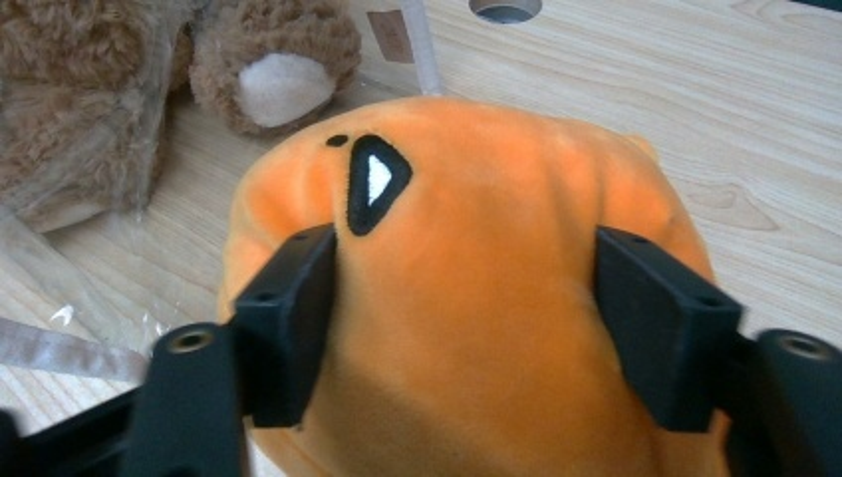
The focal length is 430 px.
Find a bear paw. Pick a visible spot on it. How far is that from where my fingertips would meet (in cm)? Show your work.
Where the fingertips would meet: at (454, 263), depth ≈ 11.2 cm
Bear paw: at (279, 84), depth ≈ 20.3 cm
Forward = object depth − fingertip depth = 20.3 − 11.2 = 9.1 cm
Right of the fingertips ≈ -7.5 cm
Down from the fingertips ≈ -7.9 cm
Straight-line distance = √(forward² + right² + down²) = √(9.1² + (-7.5)² + (-7.9)²) = 14.2 cm
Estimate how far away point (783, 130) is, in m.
0.222
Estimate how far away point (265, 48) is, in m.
0.193
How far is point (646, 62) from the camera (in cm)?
25.5
